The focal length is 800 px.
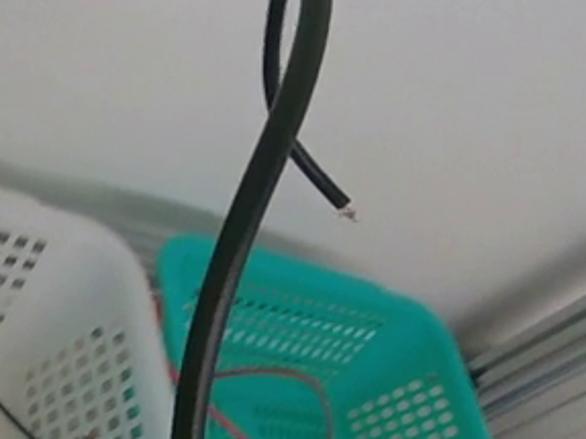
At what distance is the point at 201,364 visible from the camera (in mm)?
77

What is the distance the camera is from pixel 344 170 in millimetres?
604

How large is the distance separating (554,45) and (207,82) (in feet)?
0.755

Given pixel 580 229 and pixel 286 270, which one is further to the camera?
pixel 580 229

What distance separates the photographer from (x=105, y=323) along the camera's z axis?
0.411m

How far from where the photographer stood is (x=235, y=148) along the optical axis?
54.9 cm

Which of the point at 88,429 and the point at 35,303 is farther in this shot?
the point at 35,303

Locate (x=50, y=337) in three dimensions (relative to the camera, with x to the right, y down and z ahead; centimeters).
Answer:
(-13.5, 6.6, 42.7)

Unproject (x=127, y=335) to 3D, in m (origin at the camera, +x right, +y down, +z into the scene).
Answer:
(-0.085, 0.060, 0.401)

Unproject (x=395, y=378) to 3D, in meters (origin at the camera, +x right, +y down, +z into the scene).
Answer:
(0.076, 0.121, 0.609)

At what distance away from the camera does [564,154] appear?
667 mm

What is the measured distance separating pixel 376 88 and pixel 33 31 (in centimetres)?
22.4

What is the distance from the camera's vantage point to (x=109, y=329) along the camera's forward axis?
16.06 inches

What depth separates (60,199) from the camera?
543mm

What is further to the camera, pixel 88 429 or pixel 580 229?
pixel 580 229

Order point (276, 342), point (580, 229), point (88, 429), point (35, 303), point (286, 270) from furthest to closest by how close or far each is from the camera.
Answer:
point (580, 229)
point (276, 342)
point (286, 270)
point (35, 303)
point (88, 429)

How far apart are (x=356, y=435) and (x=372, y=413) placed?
0.071 feet

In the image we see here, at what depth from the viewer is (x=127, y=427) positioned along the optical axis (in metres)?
0.379

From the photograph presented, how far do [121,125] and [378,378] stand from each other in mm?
274

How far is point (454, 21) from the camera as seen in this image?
0.511m

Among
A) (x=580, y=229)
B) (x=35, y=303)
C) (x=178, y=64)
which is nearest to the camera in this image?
(x=35, y=303)

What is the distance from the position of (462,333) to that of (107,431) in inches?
22.53

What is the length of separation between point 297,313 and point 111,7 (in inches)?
9.30
